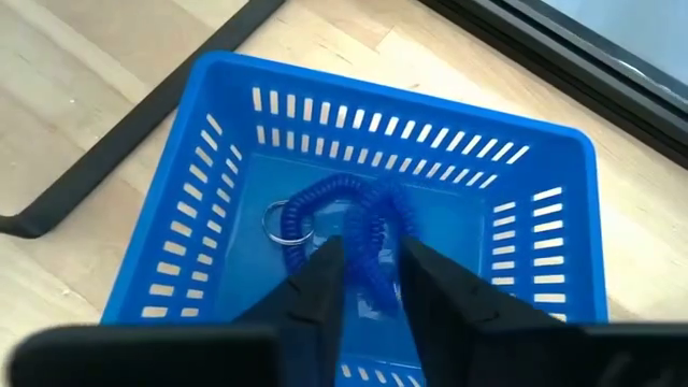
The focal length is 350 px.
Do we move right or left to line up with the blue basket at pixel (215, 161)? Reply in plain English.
Relative to my fingers, the blue basket at pixel (215, 161) is on my left.

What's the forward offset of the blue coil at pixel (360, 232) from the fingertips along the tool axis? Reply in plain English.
The fingertips would come level with the blue coil at pixel (360, 232) after a forward move of 2.0 inches.

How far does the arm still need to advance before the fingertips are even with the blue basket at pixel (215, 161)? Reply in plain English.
The blue basket at pixel (215, 161) lies ahead of the gripper tips, along the gripper axis, by 1.5 inches.

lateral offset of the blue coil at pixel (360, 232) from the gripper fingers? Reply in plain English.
Measured sideways from the fingers, the position of the blue coil at pixel (360, 232) is 0.1 inches left.

